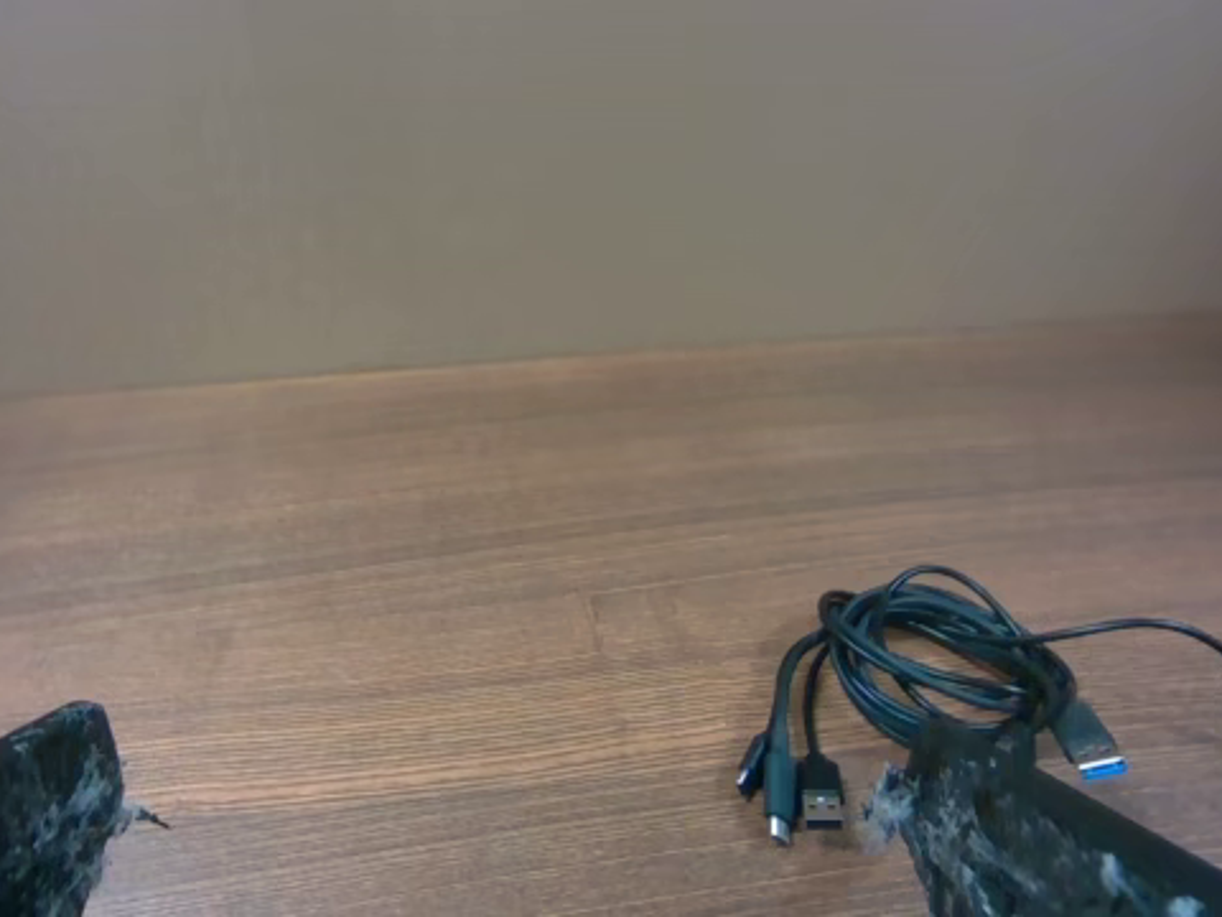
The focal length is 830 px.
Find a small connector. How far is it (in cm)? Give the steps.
Position in the image: (818, 773)
Edges: (819, 754), (824, 828)
Size in the image = √((824 − 819)² + (828 − 754)²) = 74 px
Real size ≈ 2.5 cm
Depth = focal length × real size ÷ size in the image = 830 × 2.5 ÷ 74 = 28.0 cm
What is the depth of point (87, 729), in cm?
8.9
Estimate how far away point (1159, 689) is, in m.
0.325
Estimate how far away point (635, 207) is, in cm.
58.6
